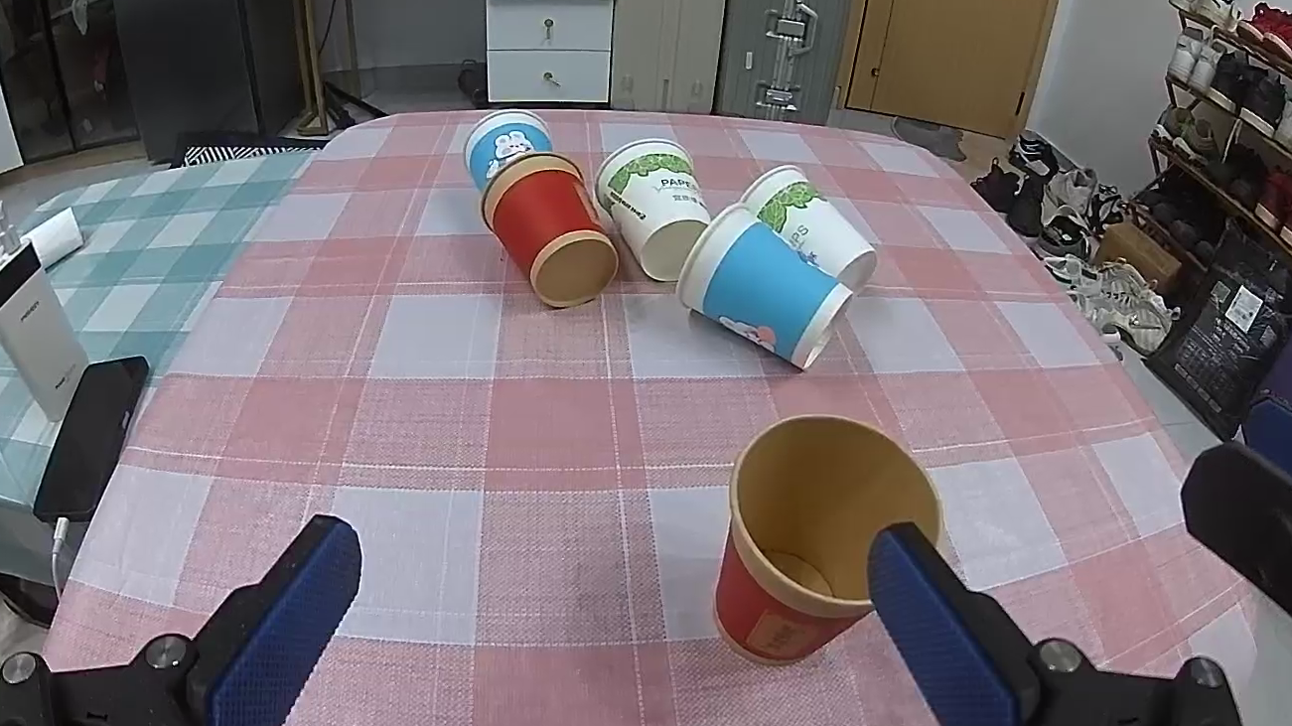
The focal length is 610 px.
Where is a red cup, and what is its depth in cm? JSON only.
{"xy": [537, 209], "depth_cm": 37.2}
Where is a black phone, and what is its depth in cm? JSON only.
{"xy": [90, 406], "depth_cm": 39.2}
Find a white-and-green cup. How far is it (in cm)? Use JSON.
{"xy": [786, 200], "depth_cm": 38.8}
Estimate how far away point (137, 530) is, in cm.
23.9
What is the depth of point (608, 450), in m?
0.30
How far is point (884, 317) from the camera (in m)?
0.40
